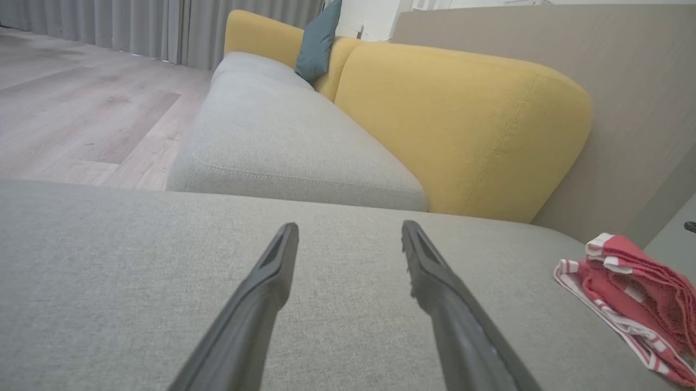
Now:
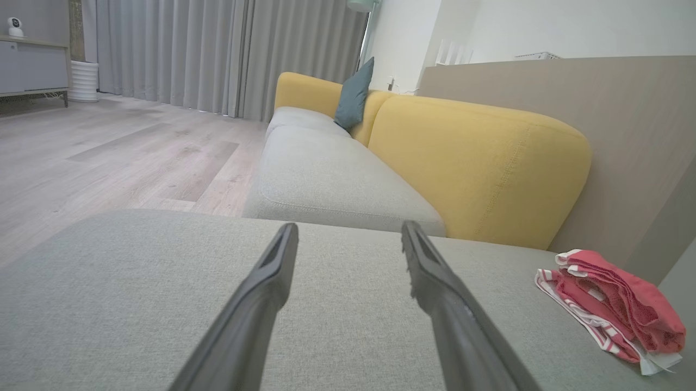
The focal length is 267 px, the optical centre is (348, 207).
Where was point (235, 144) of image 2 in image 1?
[175, 95]
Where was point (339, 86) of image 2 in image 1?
[300, 31]
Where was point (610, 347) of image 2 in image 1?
[657, 366]
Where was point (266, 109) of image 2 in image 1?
[215, 56]
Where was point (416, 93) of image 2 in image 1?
[390, 42]
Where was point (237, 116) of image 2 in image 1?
[179, 62]
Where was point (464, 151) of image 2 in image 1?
[452, 107]
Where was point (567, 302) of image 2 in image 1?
[598, 303]
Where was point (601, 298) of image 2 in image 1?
[641, 299]
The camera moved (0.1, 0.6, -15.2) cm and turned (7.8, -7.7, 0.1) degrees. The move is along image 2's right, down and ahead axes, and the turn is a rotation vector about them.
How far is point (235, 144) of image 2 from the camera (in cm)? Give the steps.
Match in image 1: (175, 95)
Lens distortion: small
With the camera's turn undone = (175, 95) rotated by (-7.8, 7.7, -0.1) degrees = (228, 142)
Shift in x = 228 - 235 = -7 px, too small to triangulate
Estimated depth ≈ 219.5 cm
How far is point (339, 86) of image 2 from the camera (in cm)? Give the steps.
Match in image 1: (300, 31)
Lens distortion: small
With the camera's turn undone = (300, 31) rotated by (-7.8, 7.7, -0.1) degrees = (338, 81)
Shift in y = 81 - 86 = -5 px, too small to triangulate
Estimated depth ≈ 274.4 cm
